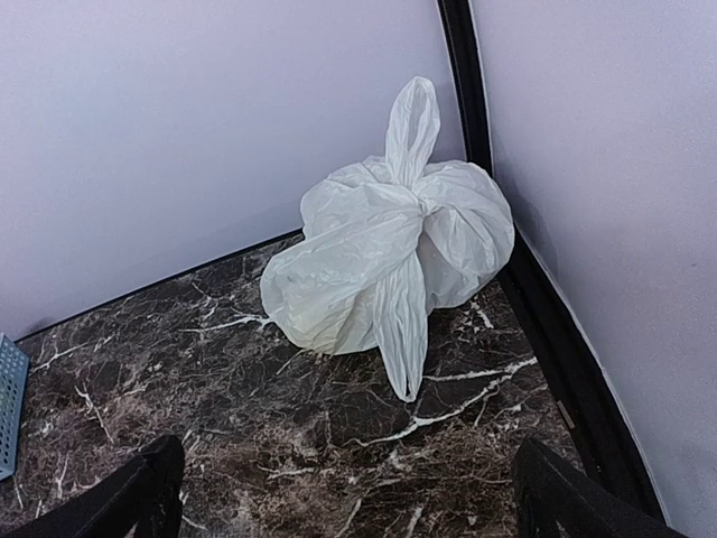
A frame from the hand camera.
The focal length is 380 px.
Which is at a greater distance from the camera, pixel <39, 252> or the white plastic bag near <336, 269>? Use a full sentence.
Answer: Of pixel <39, 252> and the white plastic bag near <336, 269>, the more distant from the viewpoint is pixel <39, 252>.
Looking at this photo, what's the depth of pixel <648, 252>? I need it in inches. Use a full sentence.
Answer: Measured from the camera, pixel <648, 252> is 8.6 in away.
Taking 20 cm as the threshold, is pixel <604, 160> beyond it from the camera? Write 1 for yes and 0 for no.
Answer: 1
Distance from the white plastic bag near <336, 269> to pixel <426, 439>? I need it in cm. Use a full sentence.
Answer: The direct distance between pixel <426, 439> and the white plastic bag near <336, 269> works out to 17.1 cm.
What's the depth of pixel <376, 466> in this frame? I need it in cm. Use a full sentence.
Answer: The estimated depth of pixel <376, 466> from the camera is 31.0 cm.
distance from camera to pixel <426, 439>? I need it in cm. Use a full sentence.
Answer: Relative to the camera, pixel <426, 439> sits at a depth of 31.4 cm.
